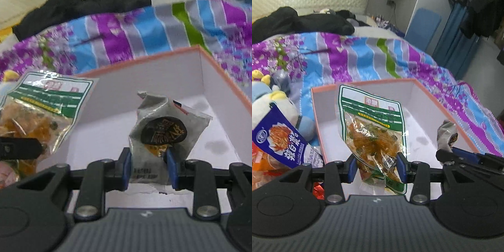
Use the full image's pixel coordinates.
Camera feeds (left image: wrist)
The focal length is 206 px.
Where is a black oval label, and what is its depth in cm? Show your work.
Position in the image: (164, 128)
Edge pixels: (141, 131), (187, 131)
Span in pixels = 187 − 141 = 46 px
Physical span ≈ 3.5 cm
Distance from the camera = focal length × physical span / span in pixels = 206 × 3.5 / 46 = 15.7 cm
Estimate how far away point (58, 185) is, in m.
0.070
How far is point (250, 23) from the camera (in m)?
0.565
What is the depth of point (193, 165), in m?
0.098
